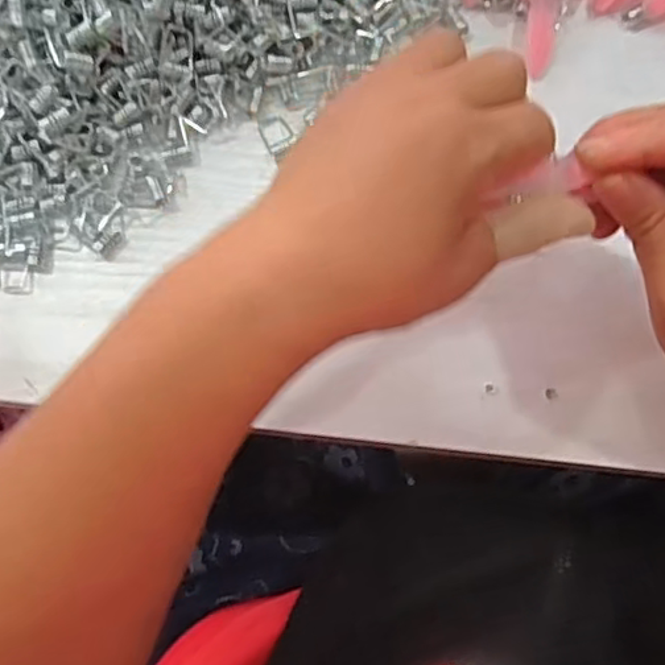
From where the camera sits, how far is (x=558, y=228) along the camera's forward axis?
0.873 ft

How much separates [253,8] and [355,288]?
7.29 inches

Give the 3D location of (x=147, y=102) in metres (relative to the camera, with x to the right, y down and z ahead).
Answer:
(-0.085, -0.108, 0.367)

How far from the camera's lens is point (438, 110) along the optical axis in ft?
0.79

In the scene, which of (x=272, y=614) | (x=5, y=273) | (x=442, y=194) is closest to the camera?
(x=442, y=194)

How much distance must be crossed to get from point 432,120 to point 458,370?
5.23 inches

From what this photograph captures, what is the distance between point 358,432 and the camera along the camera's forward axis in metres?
0.34

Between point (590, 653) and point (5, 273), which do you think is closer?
point (590, 653)

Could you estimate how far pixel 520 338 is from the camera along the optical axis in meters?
0.34

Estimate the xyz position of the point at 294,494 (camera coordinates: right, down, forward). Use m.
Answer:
(-0.022, 0.102, 0.486)

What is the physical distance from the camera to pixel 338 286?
0.24 m

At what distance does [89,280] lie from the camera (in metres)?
0.37

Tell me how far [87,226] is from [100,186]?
20 millimetres

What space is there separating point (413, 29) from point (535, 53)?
6.1 cm

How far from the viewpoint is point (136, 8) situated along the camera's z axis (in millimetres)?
352

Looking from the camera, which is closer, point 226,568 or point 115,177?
point 115,177

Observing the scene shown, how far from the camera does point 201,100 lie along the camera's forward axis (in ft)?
1.21

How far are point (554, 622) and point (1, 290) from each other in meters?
0.29

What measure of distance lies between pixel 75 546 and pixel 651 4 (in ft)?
1.14

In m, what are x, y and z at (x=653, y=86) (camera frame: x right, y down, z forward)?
(0.154, -0.118, 0.356)

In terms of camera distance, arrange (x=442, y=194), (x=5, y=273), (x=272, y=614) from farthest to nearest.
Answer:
(x=272, y=614)
(x=5, y=273)
(x=442, y=194)

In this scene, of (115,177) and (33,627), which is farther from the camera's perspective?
(115,177)

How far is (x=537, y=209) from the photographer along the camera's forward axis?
263 mm
